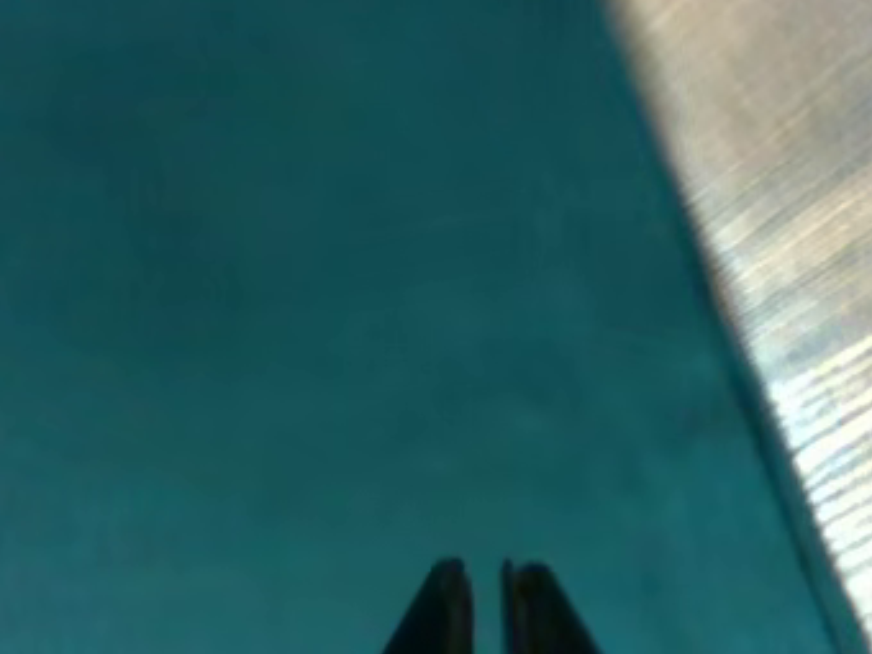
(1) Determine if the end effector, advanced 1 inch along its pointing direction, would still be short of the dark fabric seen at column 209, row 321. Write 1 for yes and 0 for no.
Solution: 1
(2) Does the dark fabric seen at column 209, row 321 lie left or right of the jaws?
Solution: left
